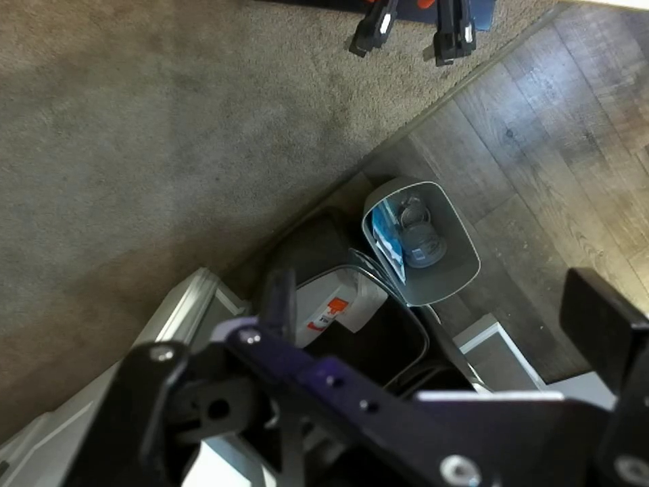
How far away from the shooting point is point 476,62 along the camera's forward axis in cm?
128.4

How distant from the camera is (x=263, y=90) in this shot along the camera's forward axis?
1280 mm

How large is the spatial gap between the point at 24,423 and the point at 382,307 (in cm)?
123.3

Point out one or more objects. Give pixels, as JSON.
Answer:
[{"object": "clear container", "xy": [424, 247]}]

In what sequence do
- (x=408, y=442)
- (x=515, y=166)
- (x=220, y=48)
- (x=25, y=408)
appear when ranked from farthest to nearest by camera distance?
(x=25, y=408)
(x=515, y=166)
(x=220, y=48)
(x=408, y=442)

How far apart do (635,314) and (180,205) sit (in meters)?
1.333

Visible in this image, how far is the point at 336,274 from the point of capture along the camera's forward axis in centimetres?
117.8

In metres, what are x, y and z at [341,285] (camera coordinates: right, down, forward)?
(0.041, 0.098, 1.163)

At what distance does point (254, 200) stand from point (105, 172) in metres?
0.390

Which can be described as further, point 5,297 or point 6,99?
point 5,297

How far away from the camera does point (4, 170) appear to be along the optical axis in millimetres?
1302

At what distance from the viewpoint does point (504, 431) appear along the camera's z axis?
8.7 centimetres

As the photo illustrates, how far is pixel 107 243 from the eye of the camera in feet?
4.551

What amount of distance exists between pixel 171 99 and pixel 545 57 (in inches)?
38.39

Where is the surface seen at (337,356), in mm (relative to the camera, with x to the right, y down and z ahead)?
(31, 258, 1126)

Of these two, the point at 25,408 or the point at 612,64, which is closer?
the point at 612,64

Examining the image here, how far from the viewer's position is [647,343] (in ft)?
0.367

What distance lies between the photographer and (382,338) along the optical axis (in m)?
1.037
